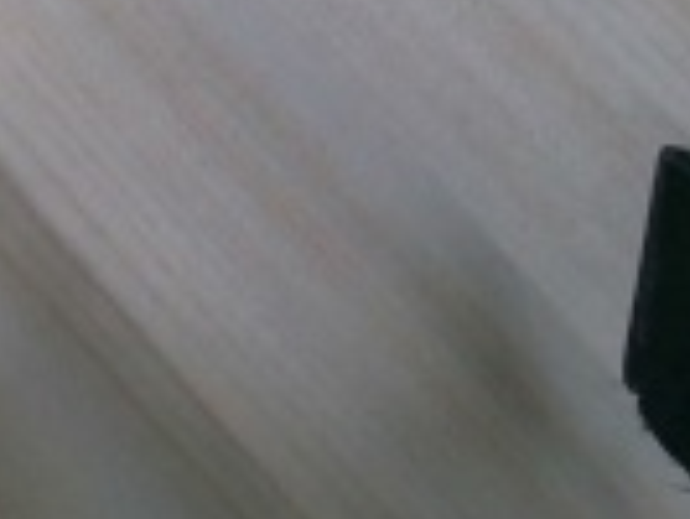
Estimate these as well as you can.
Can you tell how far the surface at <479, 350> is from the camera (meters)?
around 0.126 meters
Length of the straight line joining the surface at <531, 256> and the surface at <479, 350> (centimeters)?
around 1.2 centimeters
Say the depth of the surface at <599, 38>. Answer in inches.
around 5.1 inches
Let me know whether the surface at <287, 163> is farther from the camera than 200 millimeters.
no
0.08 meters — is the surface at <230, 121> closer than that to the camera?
no
